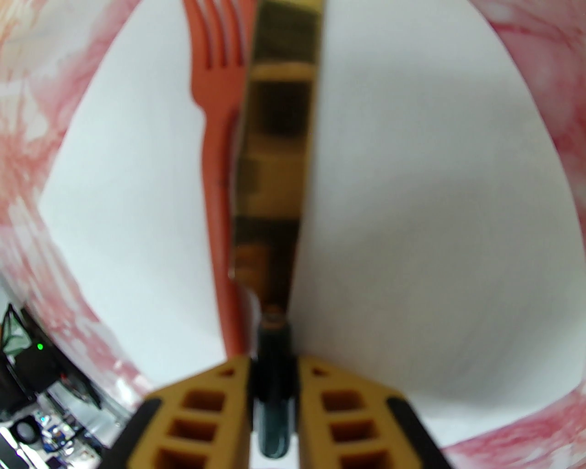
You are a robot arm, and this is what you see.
- camera-to-knife @ (279,183) distance: 7 centimetres.
- estimated 3D distance, the napkin @ (412,228) to the fork @ (219,183): 5 centimetres.
- spatial distance point (189,345) to the knife @ (279,183): 9 centimetres.
